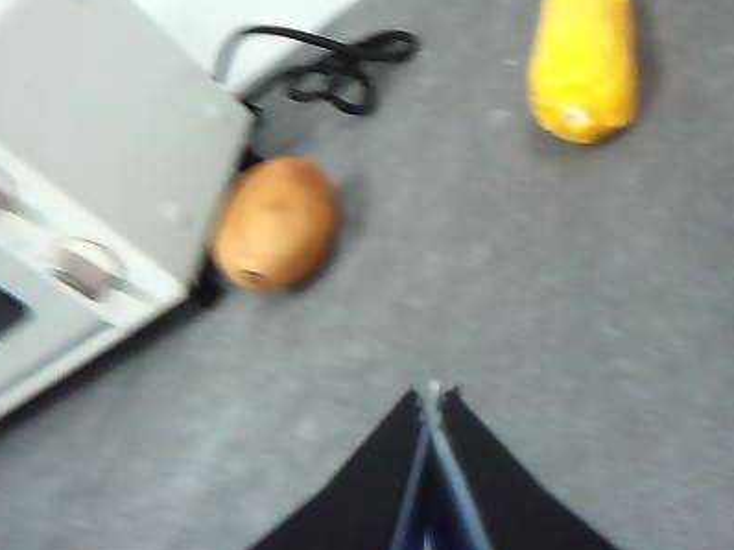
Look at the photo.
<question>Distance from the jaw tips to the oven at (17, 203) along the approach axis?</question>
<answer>Approx. 33.2 cm</answer>
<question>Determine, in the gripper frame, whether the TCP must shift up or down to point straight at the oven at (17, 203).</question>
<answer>Down</answer>
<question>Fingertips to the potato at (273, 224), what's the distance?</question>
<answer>Approx. 33.5 cm</answer>
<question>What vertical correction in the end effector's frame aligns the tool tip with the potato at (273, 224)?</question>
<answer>8.0 cm down</answer>
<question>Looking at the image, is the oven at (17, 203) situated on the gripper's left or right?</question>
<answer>Left</answer>
